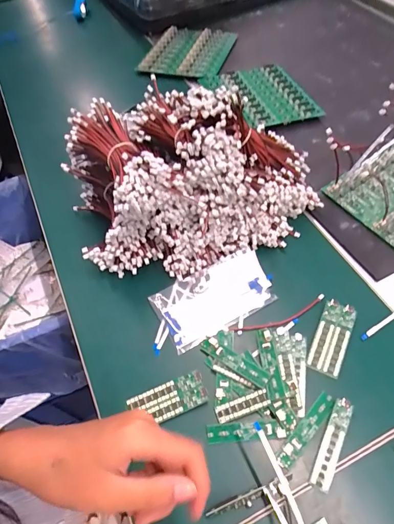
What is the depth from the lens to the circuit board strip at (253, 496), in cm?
31.1
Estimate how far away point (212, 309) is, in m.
0.422
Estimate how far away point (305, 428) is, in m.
0.339
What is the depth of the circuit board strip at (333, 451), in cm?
33.6
